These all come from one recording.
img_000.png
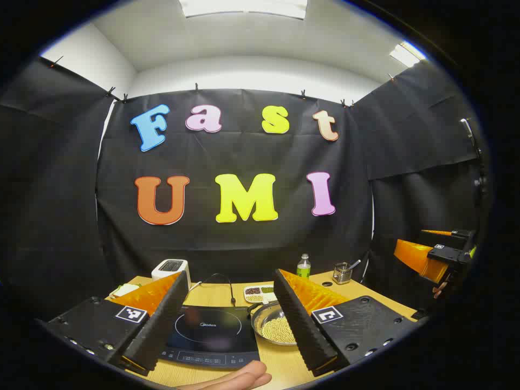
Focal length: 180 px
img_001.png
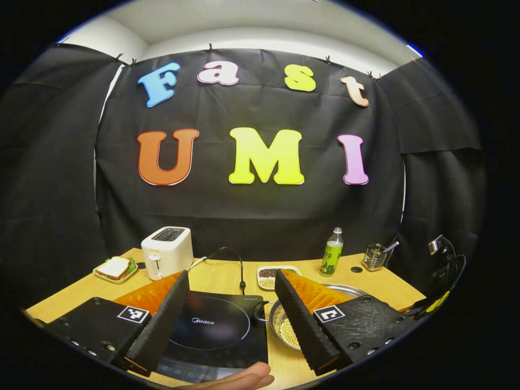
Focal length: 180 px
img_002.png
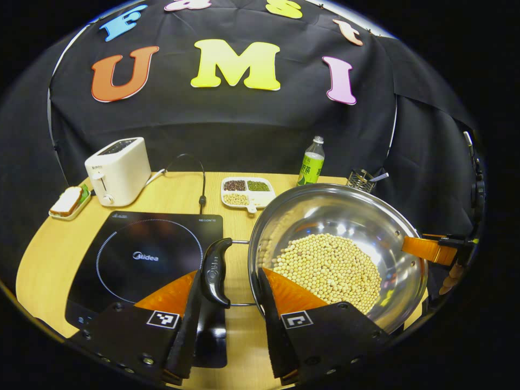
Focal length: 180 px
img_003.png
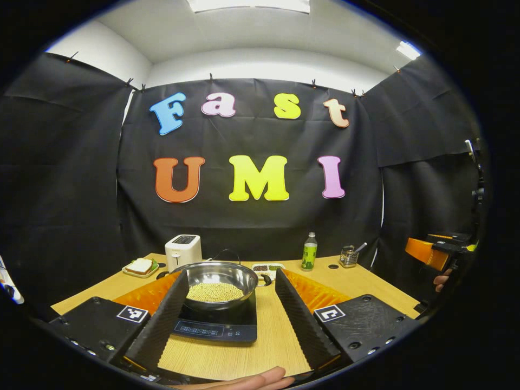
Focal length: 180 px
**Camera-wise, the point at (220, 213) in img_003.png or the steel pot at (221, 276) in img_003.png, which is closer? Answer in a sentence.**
Looking at the point at (220, 213) in img_003.png and the steel pot at (221, 276) in img_003.png, the camera sits closer to the steel pot at (221, 276) in img_003.png.

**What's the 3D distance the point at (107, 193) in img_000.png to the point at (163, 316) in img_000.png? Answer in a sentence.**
The Euclidean distance from the point at (107, 193) in img_000.png to the point at (163, 316) in img_000.png measures 101.6 cm.

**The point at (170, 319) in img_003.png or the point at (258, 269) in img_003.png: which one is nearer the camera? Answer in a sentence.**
Of the two, the point at (170, 319) in img_003.png and the point at (258, 269) in img_003.png, the one nearest the camera is the point at (170, 319) in img_003.png.

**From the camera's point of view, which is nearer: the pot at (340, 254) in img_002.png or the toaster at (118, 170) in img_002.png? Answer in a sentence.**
In the depth comparison of the pot at (340, 254) in img_002.png and the toaster at (118, 170) in img_002.png, the closer one is the pot.

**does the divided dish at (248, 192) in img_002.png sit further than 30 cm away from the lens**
yes

